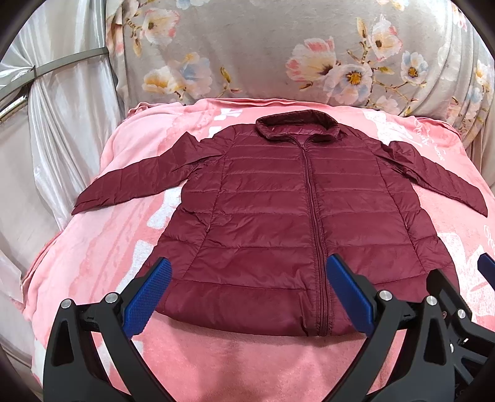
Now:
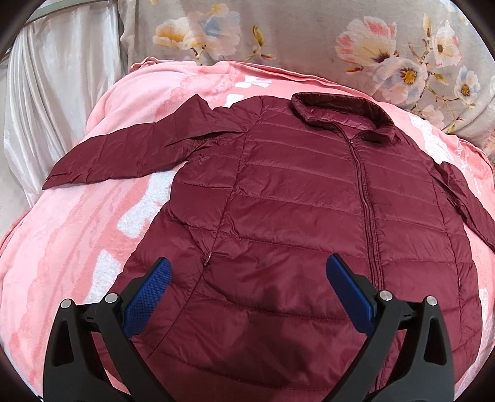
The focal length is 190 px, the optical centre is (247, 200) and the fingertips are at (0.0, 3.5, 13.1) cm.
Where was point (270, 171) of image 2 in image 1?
[242, 176]
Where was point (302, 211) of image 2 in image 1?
[261, 195]
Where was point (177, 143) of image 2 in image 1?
[179, 169]
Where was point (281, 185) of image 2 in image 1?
[248, 183]
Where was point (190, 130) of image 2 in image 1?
[186, 158]
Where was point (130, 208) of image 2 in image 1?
[154, 213]
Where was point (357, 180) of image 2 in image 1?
[304, 171]
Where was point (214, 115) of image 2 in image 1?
[201, 146]
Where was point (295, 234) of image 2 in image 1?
[257, 208]
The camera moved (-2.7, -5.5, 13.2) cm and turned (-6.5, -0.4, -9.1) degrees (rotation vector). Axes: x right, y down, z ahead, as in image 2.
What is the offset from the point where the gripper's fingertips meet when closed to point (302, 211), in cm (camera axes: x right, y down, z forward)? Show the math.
Match in image 1: (261, 195)
Lens distortion: small
With the camera's turn undone = (261, 195) rotated by (6.5, 0.4, 9.1) degrees = (265, 176)
Shift in x = 265 - 302 = -37 px
Pixels from centre = 265 - 247 = 18 px
Depth = (focal length * move right - pixels from centre * move ahead) / shift = (190 * (-2.7) - 18 * 13.2) / (-37) = (-513 - 237.6) / (-37) = -750.6 / (-37) = 20.3 cm
Right of the camera = (x - centre x) * depth / focal length = (302 - 247) * 20.3 / 190 = 5.9 cm
Down from the camera = (y - centre y) * depth / focal length = (211 - 200) * 20.3 / 190 = 1.2 cm
From the fingertips = (right, down, depth) - fingertips = (5.9, 1.2, 20.3) - (0.0, 3.5, 13.1) = (5.9, -2.3, 7.2) cm
Is that point where the fingertips would close? no
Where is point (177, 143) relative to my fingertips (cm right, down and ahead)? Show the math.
Match in image 1: (179, 169)
Lens distortion: small
With the camera's turn undone = (179, 169) rotated by (6.5, 0.4, 9.1) degrees = (186, 136)
Shift in x = 186 - 177 = 9 px, too small to triangulate
Estimated depth ≈ 28.2 cm
Right of the camera ≈ -11.3 cm
Down from the camera ≈ -9.1 cm
From the fingertips = (right, down, depth) - fingertips = (-11.3, -9.1, 28.2) - (0.0, 3.5, 13.1) = (-11.3, -12.6, 15.1) cm
Is that point where the fingertips would close? no
